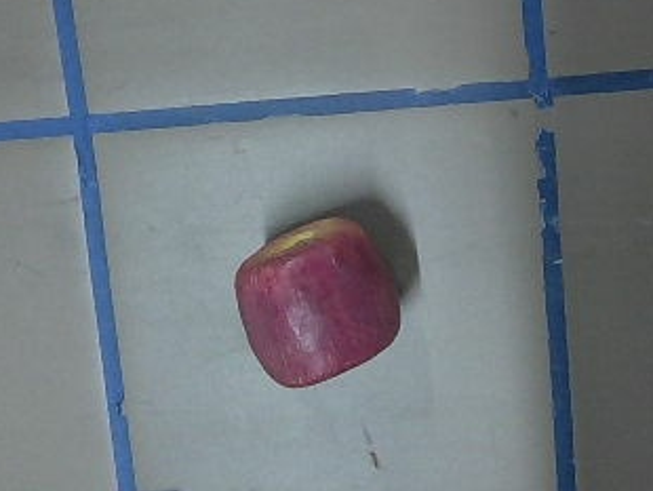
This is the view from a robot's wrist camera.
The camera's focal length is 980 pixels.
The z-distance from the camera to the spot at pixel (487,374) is 0.521 meters.
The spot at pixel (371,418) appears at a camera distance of 0.536 meters.
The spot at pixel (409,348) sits 0.524 meters from the camera.
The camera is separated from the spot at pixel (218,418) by 0.547 meters.
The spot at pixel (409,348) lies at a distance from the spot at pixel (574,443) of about 0.102 meters.
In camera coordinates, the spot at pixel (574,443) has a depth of 0.525 meters.
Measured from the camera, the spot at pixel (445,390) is 0.527 meters away.
